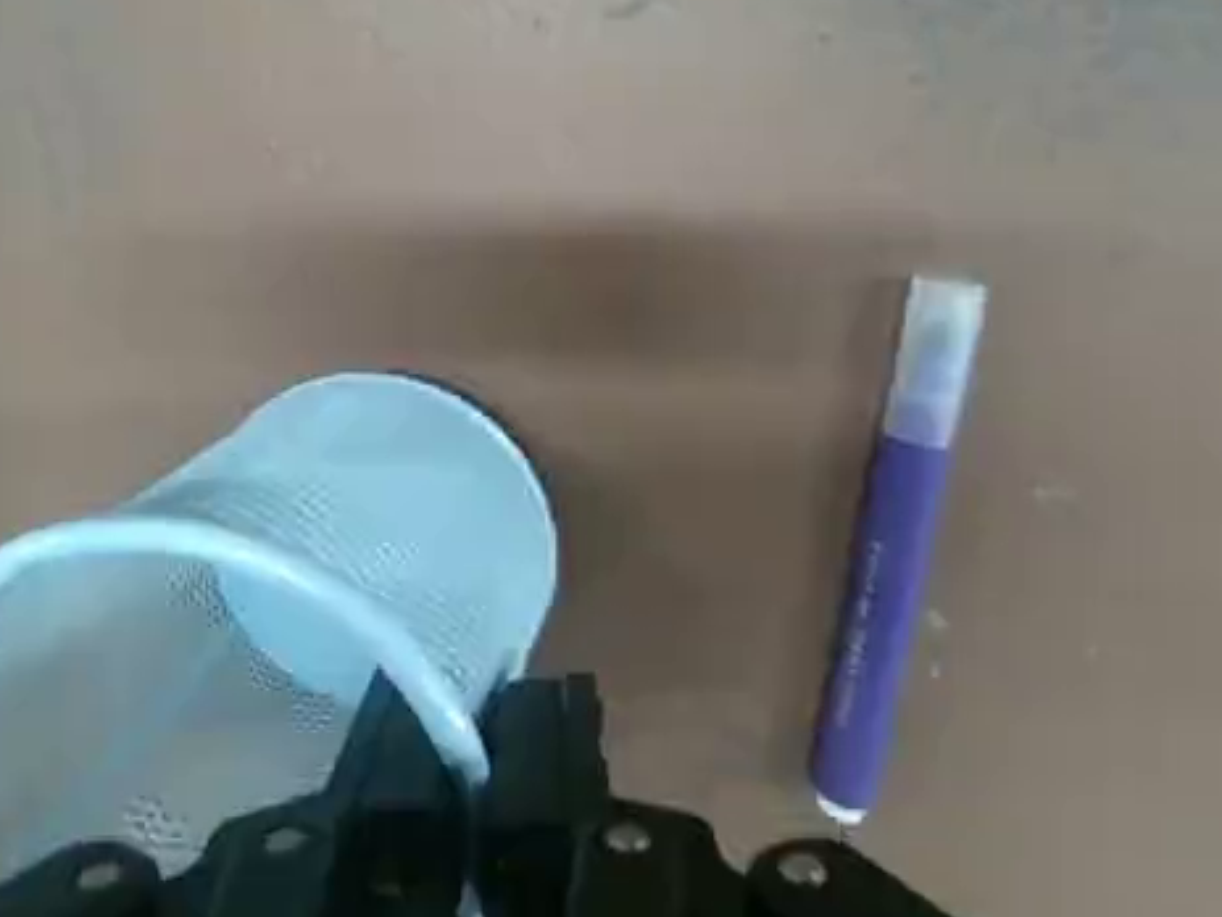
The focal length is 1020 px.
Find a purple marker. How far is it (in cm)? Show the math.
Position in the image: (888, 557)
Opposite edges: (834, 822), (950, 280)
Size in the image = √((950 - 834)² + (822 - 280)²) = 554 px
Physical size ≈ 13.2 cm
Depth = focal length · physical size / size in the image = 1020 · 13.2 / 554 = 24.3 cm
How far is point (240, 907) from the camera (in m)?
0.090
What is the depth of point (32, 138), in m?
0.217
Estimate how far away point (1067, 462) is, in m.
0.230
